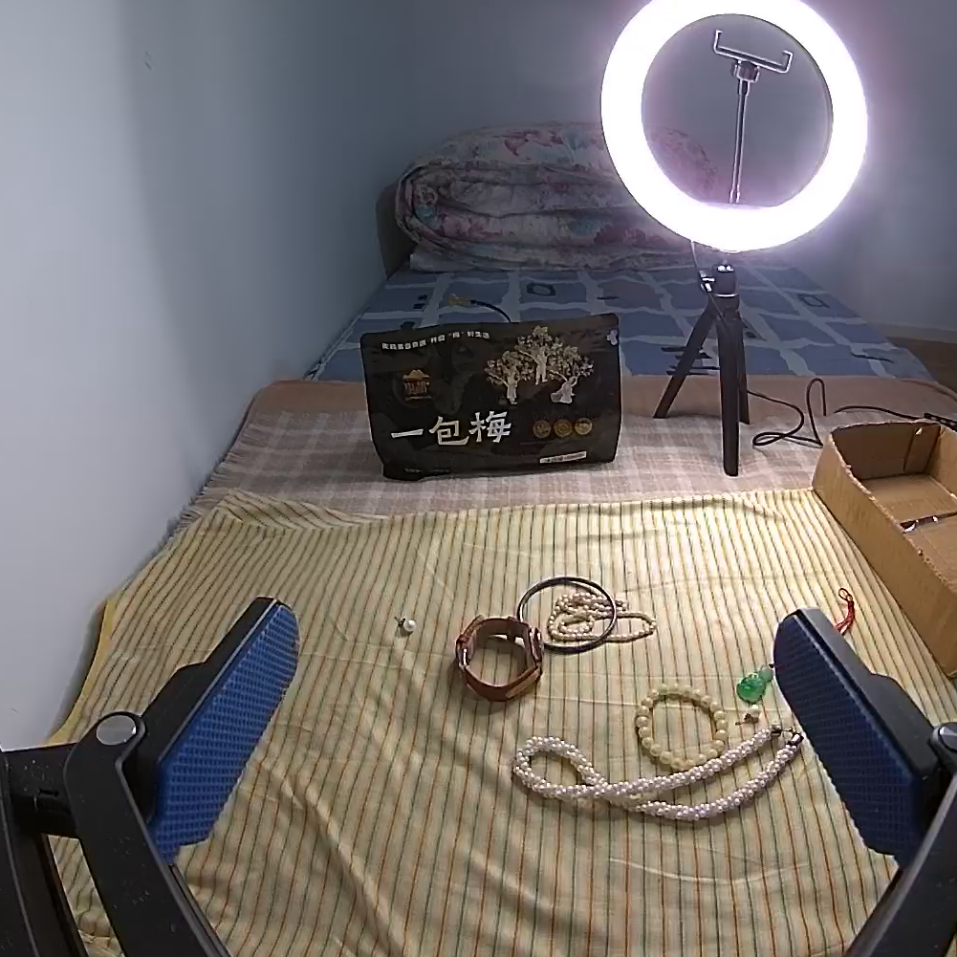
- How much is the width of the black snack bag seen at x=468, y=397 (inches)? Roughly is fine.
- 6 in
- What is the length of the black snack bag seen at x=468, y=397 at its widest or tallest, whichever is longer (inches)? Roughly is fine.
- 9 in
- Okay, the yellow striped cloth seen at x=379, y=872 versus the brown watch seen at x=511, y=630: which one's closer to the camera?
- the yellow striped cloth
- Give me the range from the camera to the black snack bag seen at x=468, y=397. (in inches) Roughly is fine.
- 21 in
